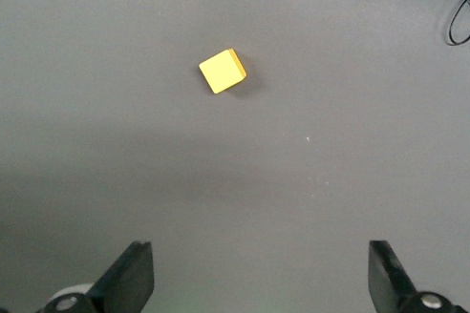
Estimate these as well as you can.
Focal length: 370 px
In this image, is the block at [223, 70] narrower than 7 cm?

yes

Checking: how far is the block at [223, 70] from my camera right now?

21.5 in

